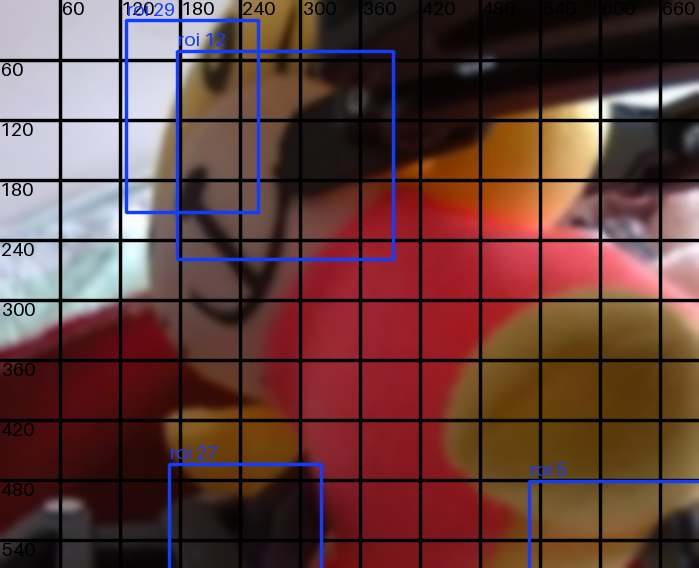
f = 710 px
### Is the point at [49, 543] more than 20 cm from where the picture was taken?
no

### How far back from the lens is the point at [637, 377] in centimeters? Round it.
9 cm

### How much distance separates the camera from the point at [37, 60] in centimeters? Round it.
56 cm

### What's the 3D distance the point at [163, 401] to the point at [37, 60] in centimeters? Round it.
39 cm

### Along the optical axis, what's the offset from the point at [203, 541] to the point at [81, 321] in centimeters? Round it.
20 cm

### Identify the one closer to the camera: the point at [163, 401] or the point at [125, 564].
the point at [125, 564]

